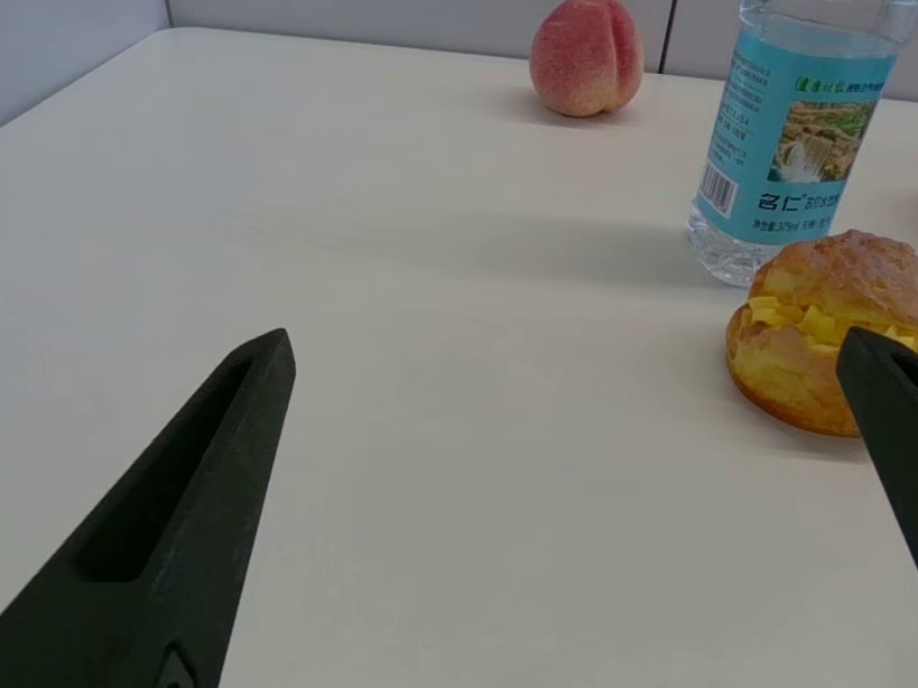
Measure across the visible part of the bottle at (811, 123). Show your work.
True size ~ 6.1 cm
Edges: (723, 94), (860, 140)
Size in pixels = sqrt((860 - 723)**2 + (140 - 94)**2) = 145 px
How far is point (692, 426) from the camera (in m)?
0.27
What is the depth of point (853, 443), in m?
0.27
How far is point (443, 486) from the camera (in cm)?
23.5
